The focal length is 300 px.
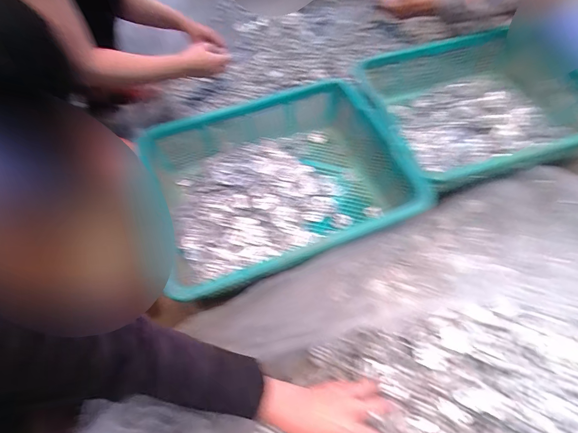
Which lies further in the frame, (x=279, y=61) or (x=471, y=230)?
(x=279, y=61)

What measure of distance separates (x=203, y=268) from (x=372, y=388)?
1.099 feet

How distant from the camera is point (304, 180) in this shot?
659 millimetres

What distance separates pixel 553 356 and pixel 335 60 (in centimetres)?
90.6

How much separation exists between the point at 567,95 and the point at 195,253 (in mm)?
973

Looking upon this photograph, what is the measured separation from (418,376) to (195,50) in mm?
779

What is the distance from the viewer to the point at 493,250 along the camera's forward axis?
0.54 meters

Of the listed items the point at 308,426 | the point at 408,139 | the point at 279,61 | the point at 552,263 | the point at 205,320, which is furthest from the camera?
the point at 279,61

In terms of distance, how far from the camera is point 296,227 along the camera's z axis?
24.42 inches

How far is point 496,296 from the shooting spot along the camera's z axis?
472 mm

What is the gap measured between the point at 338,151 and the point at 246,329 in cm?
46.4

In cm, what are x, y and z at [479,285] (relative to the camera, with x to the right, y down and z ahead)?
(31.2, 11.4, 49.1)

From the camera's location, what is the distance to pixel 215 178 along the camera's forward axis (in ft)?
2.05

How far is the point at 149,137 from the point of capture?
65.3cm

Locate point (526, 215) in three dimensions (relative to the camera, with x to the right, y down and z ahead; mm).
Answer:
(491, -3, 621)

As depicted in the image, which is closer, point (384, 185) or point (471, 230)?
point (471, 230)

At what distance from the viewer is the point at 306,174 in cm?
67.7

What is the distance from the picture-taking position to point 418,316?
462mm

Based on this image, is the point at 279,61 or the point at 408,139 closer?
the point at 408,139

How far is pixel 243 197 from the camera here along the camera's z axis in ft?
1.97

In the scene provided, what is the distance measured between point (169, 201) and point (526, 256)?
68.6 cm

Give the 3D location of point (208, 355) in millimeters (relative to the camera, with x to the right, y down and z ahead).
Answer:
(-99, 169, 367)

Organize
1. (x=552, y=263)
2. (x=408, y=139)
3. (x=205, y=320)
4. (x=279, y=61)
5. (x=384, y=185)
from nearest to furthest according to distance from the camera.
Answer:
1. (x=205, y=320)
2. (x=552, y=263)
3. (x=384, y=185)
4. (x=408, y=139)
5. (x=279, y=61)
